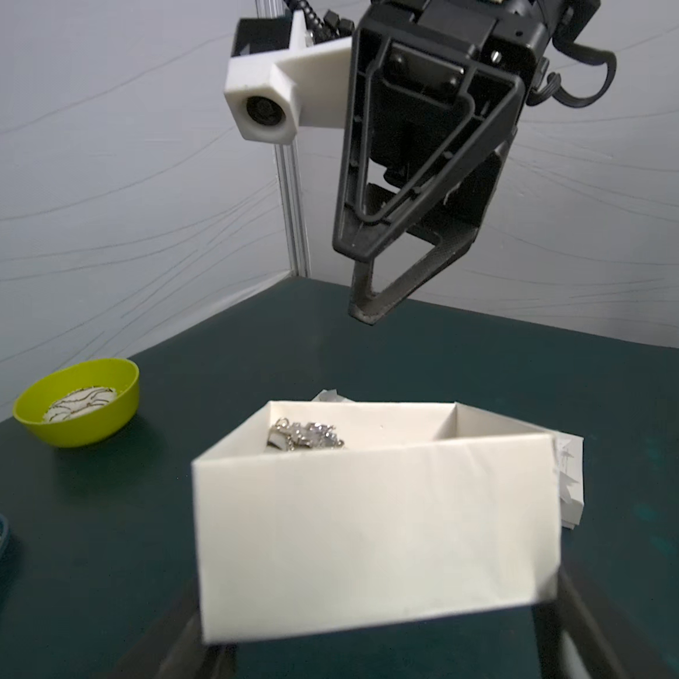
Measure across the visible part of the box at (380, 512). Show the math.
True span ≈ 6.2 cm
Edges: (195, 525), (558, 500)
Span in pixels = √((558 − 195)² + (525 − 500)²) = 364 px
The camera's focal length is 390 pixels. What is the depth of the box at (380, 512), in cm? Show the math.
Distance = focal length × true span ÷ span in pixels = 390 × 6.2 ÷ 364 = 6.6 cm
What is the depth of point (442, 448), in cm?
6.8
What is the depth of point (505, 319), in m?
0.645
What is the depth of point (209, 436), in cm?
43.0
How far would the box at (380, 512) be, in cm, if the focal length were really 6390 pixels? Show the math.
Distance = focal length × true span ÷ span in pixels = 6390 × 6.2 ÷ 364 = 108.8 cm
